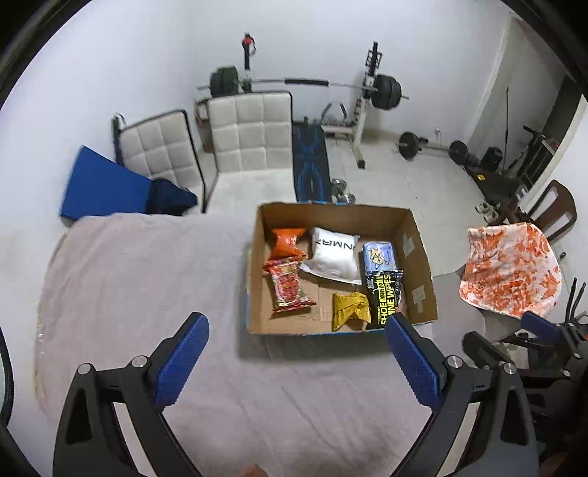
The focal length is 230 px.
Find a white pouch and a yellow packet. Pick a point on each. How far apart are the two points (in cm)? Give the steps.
White pouch: pixel (334, 254), depth ≈ 44.2 cm
Yellow packet: pixel (349, 308), depth ≈ 40.1 cm
Offset across the image ≈ 10.2 cm
Depth offset = 44.2 − 40.1 = 4.1 cm
Total distance = √(offset across the image² + depth offset²) = √(10.2² + 4.1²) = 11.0 cm
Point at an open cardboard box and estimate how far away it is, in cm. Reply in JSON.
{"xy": [254, 278], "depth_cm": 38.7}
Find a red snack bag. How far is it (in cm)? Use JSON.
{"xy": [290, 288], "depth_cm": 43.1}
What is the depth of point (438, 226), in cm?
150.4
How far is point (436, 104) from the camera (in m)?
1.625
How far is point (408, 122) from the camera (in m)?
1.892
